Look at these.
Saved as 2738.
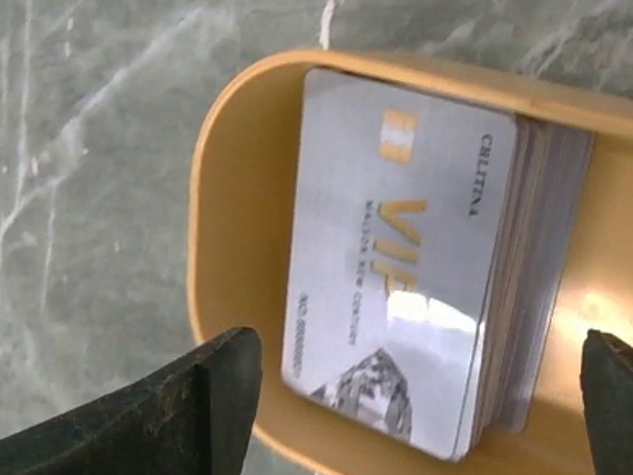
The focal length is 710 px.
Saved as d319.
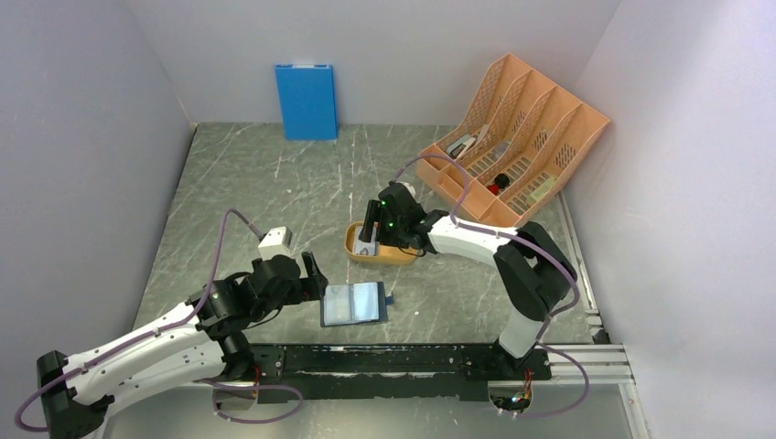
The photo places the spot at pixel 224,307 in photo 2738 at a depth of 19.5 cm.
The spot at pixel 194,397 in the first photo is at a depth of 11.7 cm.
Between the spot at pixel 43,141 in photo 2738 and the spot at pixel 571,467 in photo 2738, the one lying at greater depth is the spot at pixel 43,141 in photo 2738.
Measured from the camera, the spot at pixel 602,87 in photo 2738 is 15.6 cm away.
